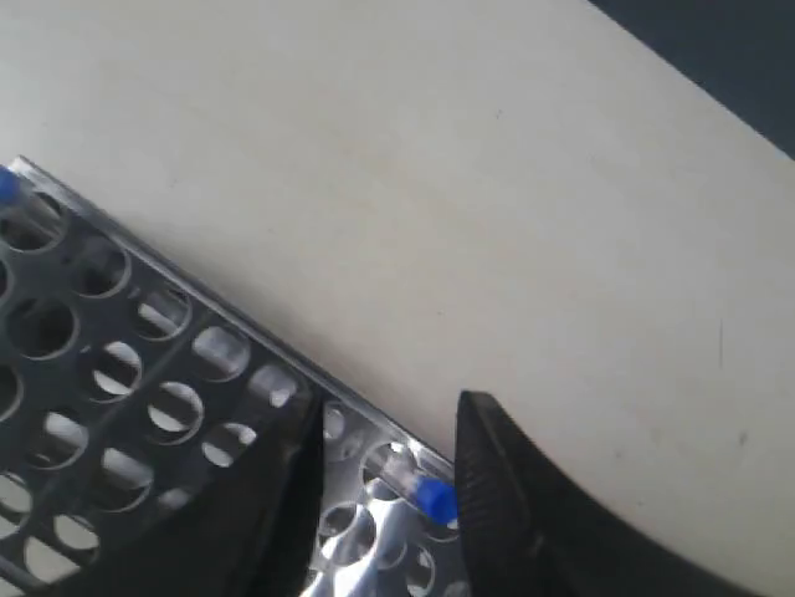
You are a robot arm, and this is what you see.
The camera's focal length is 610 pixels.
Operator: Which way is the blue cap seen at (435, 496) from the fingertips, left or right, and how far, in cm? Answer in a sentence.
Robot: The left-right offset of the blue cap seen at (435, 496) with respect to the end effector is 1.4 cm right.
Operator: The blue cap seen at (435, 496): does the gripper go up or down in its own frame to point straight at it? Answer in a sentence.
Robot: In the gripper's own frame, the vertical direction toward the blue cap seen at (435, 496) is down.
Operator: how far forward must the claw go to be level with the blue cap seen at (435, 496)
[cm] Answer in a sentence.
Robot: Along the gripper's pointing direction, the blue cap seen at (435, 496) lies ahead of the fingertips by 5.6 cm.
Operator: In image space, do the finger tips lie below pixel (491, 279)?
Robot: Yes.
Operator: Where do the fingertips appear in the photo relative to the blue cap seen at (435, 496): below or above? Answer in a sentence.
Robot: In the photo, the fingertips are above the blue cap seen at (435, 496).
